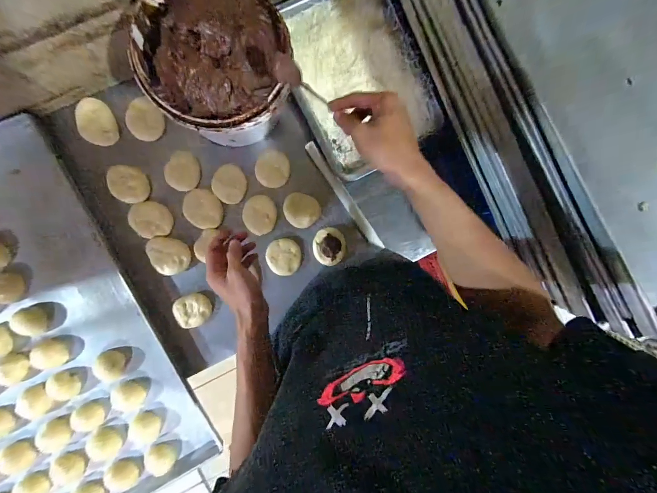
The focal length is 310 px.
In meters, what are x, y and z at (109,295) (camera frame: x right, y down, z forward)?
(-0.417, 0.093, 0.598)

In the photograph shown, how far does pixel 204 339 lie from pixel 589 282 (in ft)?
2.11

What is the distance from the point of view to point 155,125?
0.60m

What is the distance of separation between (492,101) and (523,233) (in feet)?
0.70

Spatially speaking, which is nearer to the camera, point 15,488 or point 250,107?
point 250,107

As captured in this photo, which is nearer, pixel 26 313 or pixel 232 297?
pixel 232 297

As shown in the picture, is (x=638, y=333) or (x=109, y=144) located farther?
(x=109, y=144)

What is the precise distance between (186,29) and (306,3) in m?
0.27

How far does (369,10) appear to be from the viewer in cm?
58.9

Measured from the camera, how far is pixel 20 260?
0.59m

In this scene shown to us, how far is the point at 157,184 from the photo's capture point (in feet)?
1.98

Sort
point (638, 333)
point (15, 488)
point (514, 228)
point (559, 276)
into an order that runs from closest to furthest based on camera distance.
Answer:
point (638, 333) → point (559, 276) → point (514, 228) → point (15, 488)

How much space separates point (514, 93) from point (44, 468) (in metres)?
1.00

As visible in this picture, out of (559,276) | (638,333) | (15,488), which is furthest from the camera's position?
(15,488)

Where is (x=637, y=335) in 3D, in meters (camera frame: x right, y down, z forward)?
(0.393, 0.114, 0.399)

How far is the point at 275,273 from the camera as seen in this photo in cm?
62.1

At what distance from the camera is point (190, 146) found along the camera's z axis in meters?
0.60

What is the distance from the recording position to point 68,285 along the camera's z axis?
59.2 centimetres

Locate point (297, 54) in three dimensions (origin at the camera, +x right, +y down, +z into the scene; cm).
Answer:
(-5.9, -36.9, 60.3)

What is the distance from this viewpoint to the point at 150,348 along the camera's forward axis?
613mm

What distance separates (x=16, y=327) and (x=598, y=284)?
940 millimetres

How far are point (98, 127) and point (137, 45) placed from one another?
214mm

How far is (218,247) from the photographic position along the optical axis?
0.47 metres
